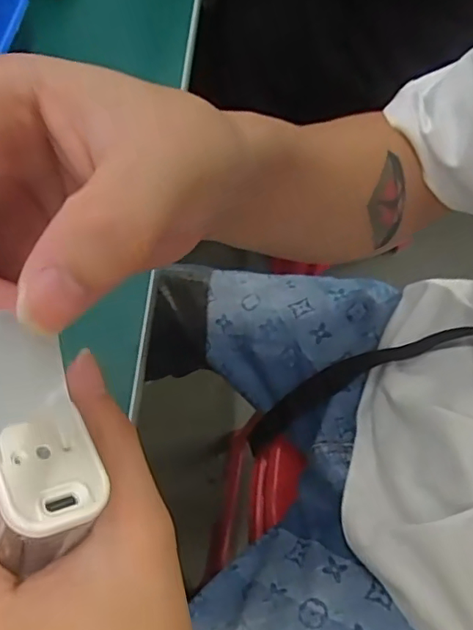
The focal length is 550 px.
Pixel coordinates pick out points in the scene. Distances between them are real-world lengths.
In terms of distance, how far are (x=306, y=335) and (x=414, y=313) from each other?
0.099 metres

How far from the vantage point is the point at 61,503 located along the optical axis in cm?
13.6

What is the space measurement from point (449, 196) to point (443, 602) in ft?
0.914

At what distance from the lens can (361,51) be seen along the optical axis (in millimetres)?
732

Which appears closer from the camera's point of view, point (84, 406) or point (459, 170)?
point (84, 406)

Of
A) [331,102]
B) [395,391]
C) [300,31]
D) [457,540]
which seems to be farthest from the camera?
[331,102]

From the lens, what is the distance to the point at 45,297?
12.0 cm

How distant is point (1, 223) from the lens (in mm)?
157

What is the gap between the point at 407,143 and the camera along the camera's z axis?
33.1 cm

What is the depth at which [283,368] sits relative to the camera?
566mm

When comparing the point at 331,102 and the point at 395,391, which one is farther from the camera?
the point at 331,102

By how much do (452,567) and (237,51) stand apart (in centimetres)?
56.1

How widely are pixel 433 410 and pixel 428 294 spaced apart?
0.438 feet

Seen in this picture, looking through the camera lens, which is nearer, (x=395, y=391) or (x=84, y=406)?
(x=84, y=406)

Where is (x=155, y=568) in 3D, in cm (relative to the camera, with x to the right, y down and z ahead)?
(-2.4, 7.4, 15.3)

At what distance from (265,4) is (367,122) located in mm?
397

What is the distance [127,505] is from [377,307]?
42.9cm

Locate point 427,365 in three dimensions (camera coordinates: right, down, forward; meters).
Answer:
(0.149, 0.043, 0.466)

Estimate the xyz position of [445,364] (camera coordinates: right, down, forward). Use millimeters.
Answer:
(160, 41, 458)

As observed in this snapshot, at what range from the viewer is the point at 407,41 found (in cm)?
74.7

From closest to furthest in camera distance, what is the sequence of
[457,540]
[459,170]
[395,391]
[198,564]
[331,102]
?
[459,170]
[457,540]
[395,391]
[331,102]
[198,564]

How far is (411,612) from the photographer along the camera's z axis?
1.348 feet

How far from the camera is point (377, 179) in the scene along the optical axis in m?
0.305
